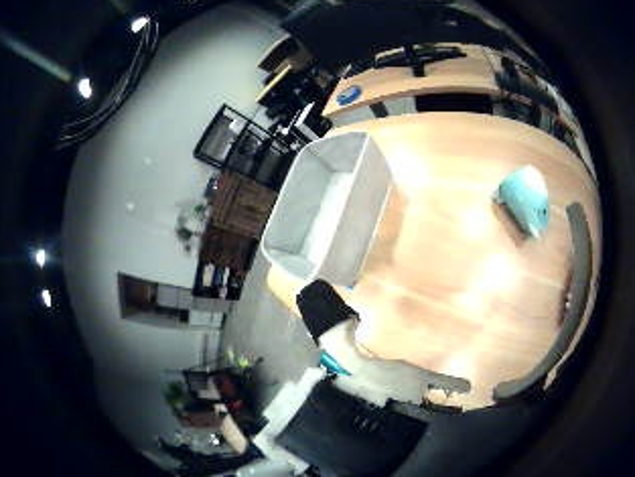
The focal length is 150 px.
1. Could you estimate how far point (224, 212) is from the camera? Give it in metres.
1.846 m
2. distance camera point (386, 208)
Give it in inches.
14.4 in
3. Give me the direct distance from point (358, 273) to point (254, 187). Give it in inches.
83.8 in
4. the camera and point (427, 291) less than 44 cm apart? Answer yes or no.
yes
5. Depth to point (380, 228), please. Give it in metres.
0.365 m
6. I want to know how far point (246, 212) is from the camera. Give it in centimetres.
206.2 cm
